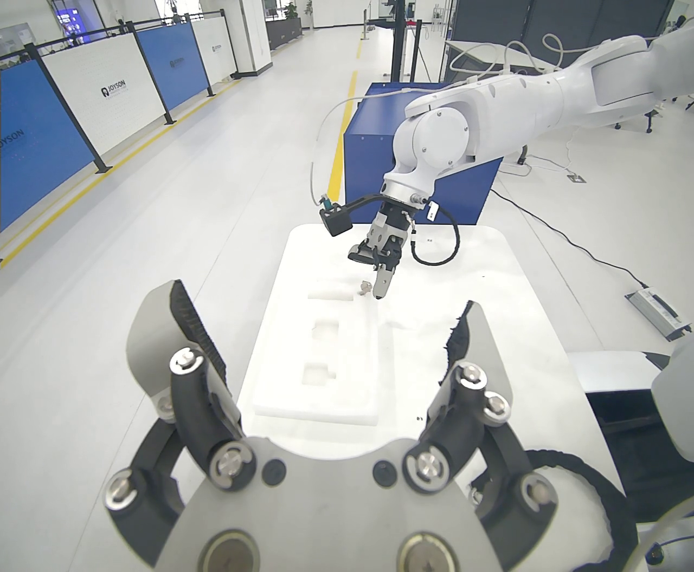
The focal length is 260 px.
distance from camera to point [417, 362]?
0.48m.
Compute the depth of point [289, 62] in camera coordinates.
5.64m.
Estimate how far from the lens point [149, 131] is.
3.42m.
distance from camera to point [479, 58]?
1.85m.
